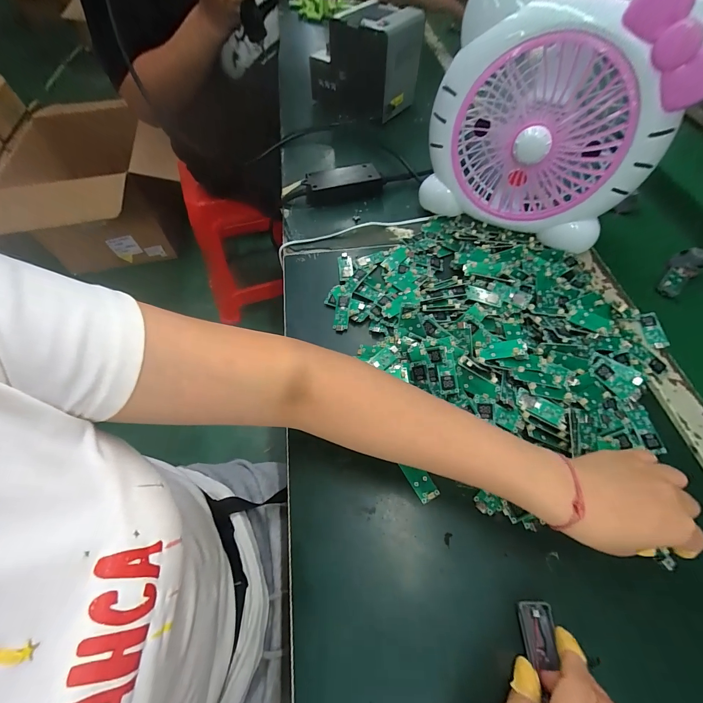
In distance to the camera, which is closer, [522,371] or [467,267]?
[522,371]

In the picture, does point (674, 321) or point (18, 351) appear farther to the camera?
point (674, 321)

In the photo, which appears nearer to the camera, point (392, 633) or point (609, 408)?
point (392, 633)

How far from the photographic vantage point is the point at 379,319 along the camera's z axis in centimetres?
40.6

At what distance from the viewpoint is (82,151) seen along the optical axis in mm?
1316

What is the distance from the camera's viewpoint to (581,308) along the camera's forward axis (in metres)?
0.398

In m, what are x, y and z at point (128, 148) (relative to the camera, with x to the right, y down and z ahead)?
(-0.829, -0.753, 1.245)

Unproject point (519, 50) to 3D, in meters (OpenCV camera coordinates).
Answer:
(0.162, -0.291, 0.324)

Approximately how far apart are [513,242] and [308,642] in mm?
503

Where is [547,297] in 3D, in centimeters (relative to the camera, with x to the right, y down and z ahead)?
(23.4, -6.5, 40.2)

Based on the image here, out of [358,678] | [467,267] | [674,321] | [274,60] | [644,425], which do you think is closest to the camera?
[358,678]

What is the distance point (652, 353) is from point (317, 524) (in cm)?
41.2

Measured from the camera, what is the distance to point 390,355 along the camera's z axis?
0.382 meters

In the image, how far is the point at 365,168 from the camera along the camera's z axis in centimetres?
52.9

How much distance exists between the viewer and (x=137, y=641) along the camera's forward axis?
0.521 feet

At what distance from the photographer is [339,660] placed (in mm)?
254

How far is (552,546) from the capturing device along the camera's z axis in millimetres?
289

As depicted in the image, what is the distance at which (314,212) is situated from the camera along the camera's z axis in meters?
0.530

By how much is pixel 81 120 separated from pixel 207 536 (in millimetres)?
1653

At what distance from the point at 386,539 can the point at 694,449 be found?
31.8cm

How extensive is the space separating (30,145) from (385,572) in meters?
1.949

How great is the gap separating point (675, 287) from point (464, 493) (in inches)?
15.73

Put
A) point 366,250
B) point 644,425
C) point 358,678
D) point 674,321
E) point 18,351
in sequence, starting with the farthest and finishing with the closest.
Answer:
point 674,321 → point 366,250 → point 644,425 → point 358,678 → point 18,351
